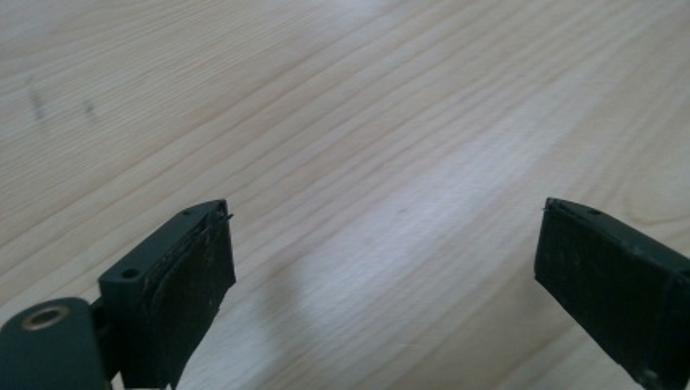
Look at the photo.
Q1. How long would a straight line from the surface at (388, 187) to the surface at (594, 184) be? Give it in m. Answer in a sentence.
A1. The surface at (594, 184) lies at a distance from the surface at (388, 187) of about 0.073 metres.

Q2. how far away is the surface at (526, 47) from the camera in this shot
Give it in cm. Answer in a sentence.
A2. From the viewpoint of this photo, the surface at (526, 47) is 15.1 centimetres away.

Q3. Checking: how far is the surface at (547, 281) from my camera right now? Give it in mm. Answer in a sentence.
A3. In this image, the depth of the surface at (547, 281) is roughly 99 millimetres.

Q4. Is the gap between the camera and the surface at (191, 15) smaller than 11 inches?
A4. yes

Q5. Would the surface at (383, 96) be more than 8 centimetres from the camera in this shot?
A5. yes

